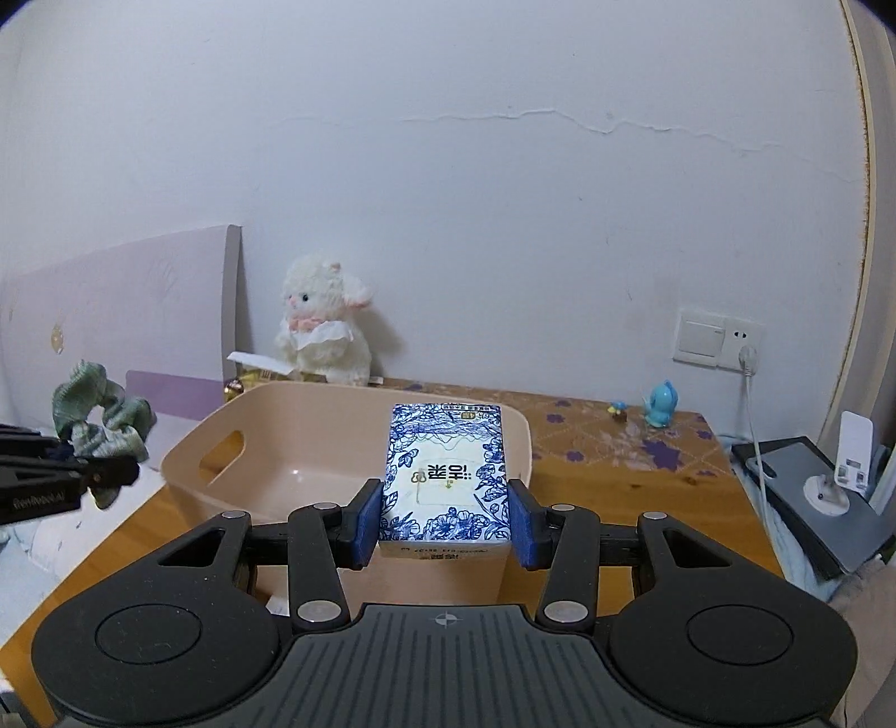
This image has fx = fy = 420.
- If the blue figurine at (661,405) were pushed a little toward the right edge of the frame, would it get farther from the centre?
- yes
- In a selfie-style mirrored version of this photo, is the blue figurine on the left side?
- yes
